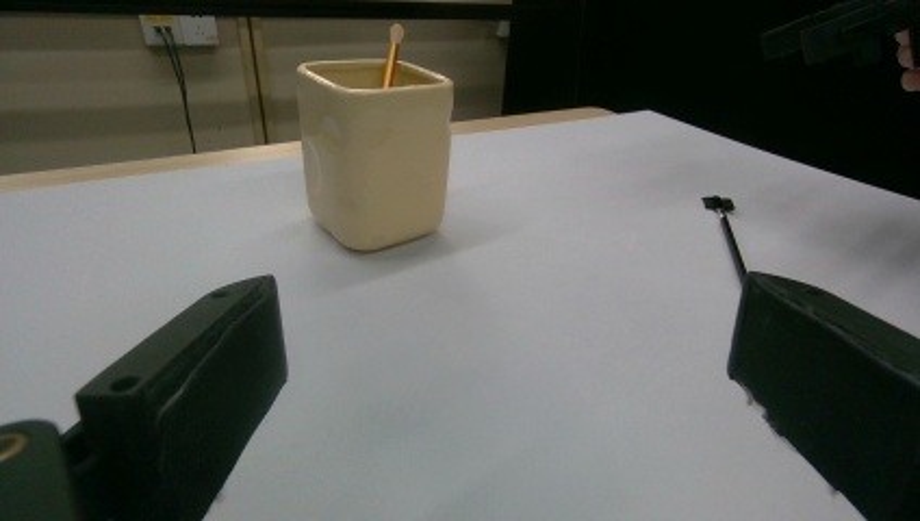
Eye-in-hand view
1. How do the cup and the stick compare, which is closer to the camera?
The cup.
2. Give me the longest visible dimension of the cup.
Approximately 13.8 centimeters.
3. gripper aperture needed for the cup?
Approximately 9.5 centimeters.
